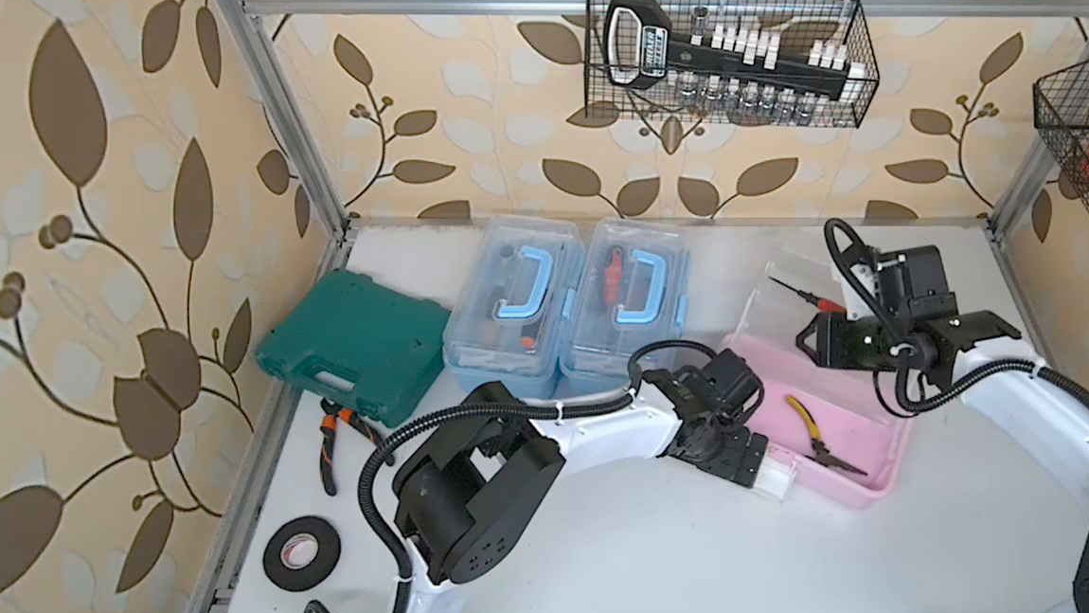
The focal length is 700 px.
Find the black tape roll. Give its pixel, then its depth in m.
(325, 563), 0.850 m
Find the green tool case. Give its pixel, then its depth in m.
(377, 348), 1.004 m
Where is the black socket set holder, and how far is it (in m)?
(641, 52), 0.880 m
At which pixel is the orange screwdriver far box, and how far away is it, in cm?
(612, 275), 105.5 cm
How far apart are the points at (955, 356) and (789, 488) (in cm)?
33.3
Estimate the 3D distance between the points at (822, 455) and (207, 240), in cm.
86.0
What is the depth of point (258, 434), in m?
1.02
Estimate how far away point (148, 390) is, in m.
0.80
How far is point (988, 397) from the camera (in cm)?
58.7
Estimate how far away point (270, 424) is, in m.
1.04
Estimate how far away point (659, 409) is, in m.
0.65
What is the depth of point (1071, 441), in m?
0.51
